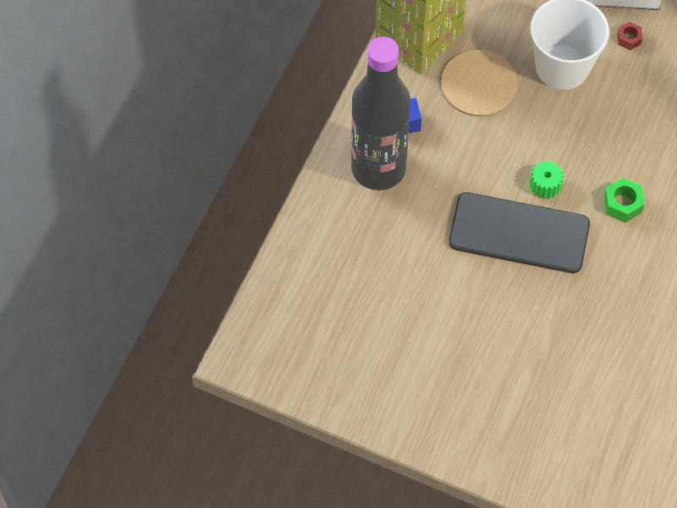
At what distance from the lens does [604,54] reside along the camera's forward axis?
209.4cm

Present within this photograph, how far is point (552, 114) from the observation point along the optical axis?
6.754 feet

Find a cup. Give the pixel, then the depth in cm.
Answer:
(567,41), 209.0 cm

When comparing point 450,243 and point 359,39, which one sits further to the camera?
point 359,39

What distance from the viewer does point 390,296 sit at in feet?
6.425

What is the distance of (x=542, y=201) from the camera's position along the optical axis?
2.010 m

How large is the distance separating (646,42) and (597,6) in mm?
72

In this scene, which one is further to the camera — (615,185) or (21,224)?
(21,224)

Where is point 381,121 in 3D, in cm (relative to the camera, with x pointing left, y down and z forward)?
(-4.3, -13.4, 188.9)

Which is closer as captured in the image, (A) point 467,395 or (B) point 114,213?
(A) point 467,395

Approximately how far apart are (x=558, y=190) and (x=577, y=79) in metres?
0.134

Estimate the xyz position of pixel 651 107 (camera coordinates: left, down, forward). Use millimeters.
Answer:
(-346, -163, 2063)

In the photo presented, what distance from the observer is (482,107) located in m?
2.058

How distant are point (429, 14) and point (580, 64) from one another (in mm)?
174

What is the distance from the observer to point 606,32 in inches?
79.42

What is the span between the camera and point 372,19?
10.485 ft

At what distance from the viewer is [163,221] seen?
2.818 meters

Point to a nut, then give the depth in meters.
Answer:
(632, 30), 2.101 meters

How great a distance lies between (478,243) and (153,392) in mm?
1031
